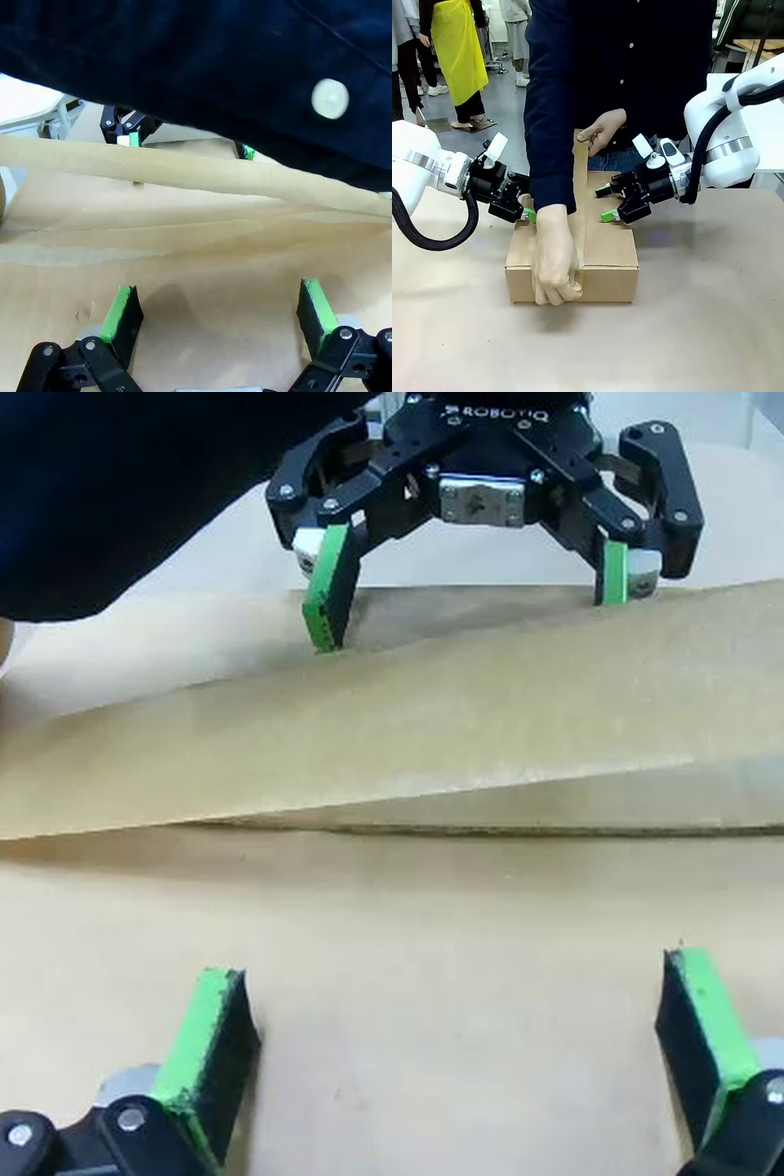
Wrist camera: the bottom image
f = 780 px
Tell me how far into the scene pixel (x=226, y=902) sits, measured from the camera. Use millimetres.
Approximately 192 millimetres
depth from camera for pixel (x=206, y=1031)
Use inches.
Approximately 4.5 inches
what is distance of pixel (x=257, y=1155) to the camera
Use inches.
Approximately 5.7 inches
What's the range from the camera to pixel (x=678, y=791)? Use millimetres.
Approximately 207 millimetres
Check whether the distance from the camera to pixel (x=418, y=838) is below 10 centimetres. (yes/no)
No
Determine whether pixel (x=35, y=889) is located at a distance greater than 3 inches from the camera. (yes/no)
Yes
